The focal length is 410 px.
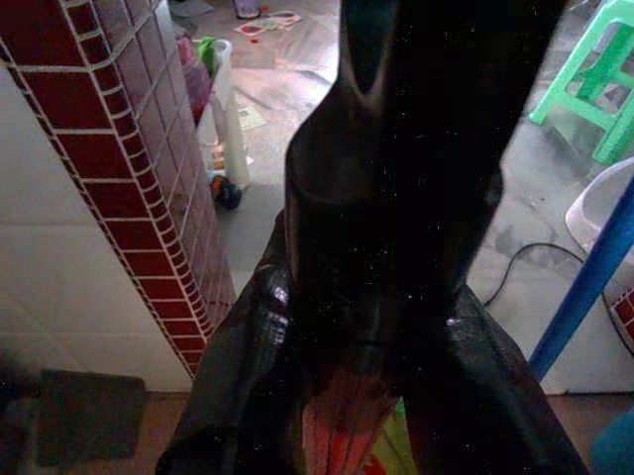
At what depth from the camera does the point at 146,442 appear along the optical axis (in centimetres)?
73.9

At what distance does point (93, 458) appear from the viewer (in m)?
0.710

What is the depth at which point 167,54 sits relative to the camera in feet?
1.322

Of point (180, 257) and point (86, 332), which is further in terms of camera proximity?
point (86, 332)

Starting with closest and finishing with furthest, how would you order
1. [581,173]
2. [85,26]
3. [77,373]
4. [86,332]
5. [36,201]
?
[85,26] → [36,201] → [86,332] → [77,373] → [581,173]

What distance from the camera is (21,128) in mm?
311

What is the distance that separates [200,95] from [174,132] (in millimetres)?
311

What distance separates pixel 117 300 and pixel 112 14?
34.8 centimetres

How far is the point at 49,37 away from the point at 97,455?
0.718 metres

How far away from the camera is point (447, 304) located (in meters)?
0.063

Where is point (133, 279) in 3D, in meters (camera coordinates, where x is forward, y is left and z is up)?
(0.463, 0.214, -0.051)

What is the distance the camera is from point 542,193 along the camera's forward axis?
1154 millimetres

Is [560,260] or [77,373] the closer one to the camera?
[77,373]

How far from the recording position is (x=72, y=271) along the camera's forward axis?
46.8 centimetres

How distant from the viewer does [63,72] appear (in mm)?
274

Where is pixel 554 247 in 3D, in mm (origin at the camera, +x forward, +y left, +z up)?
(1026, -600, -33)

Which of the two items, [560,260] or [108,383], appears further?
[560,260]

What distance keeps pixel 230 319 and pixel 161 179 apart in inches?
13.71

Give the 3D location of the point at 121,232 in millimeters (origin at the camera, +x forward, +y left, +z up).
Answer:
(400, 197, 3)

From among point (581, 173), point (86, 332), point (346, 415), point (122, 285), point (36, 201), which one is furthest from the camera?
point (581, 173)

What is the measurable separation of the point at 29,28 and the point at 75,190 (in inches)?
5.75

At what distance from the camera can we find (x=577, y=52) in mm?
1211

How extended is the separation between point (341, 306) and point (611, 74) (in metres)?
1.730
